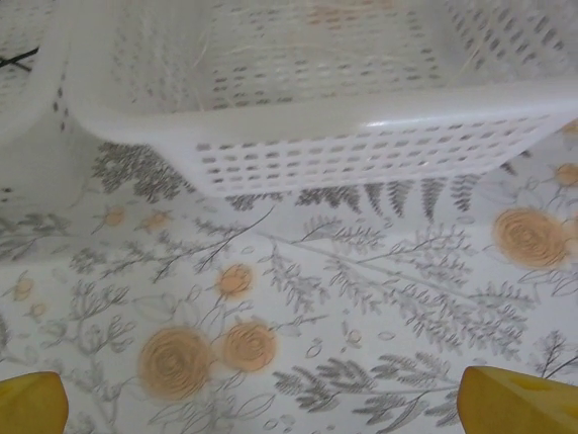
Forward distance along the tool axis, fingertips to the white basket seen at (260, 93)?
24.2 centimeters

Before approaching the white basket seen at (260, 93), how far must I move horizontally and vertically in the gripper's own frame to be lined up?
0.3 centimeters to the right, then 4.6 centimeters up

